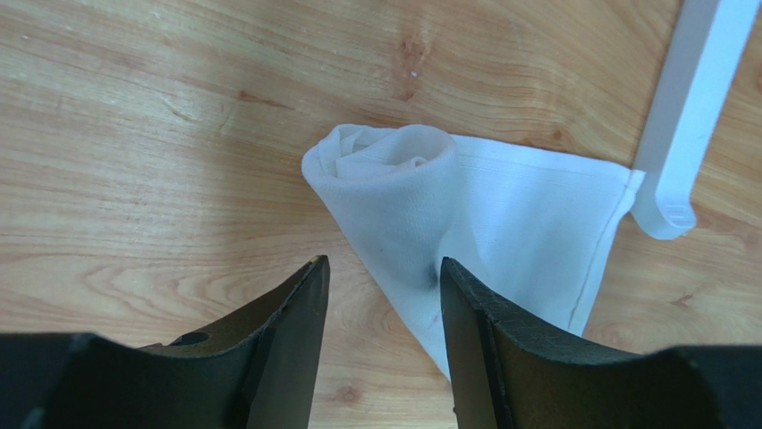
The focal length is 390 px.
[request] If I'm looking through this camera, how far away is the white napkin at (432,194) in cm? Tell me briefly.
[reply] That's 14 centimeters.
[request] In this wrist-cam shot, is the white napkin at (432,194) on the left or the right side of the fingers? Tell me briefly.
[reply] Right, as far as I can tell.
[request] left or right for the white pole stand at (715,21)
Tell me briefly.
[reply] Hmm, right.
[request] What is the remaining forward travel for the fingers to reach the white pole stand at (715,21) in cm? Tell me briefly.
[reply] 12 centimeters from the fingertips.
